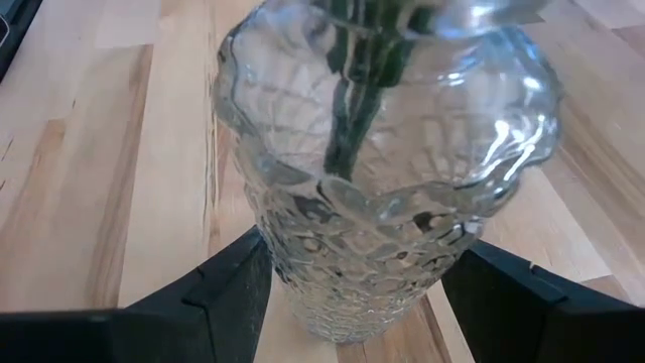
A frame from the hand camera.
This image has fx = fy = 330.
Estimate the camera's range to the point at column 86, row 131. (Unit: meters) The camera is 0.165 m from the point at column 86, row 131.
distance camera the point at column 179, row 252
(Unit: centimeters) Depth: 13.5 cm.
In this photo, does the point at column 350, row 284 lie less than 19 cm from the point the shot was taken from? yes
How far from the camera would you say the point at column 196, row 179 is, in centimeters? Maybe 15.3 cm.
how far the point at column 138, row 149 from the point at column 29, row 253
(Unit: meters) The distance is about 0.060 m.
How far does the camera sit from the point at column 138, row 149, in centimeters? The depth is 16.0 cm.
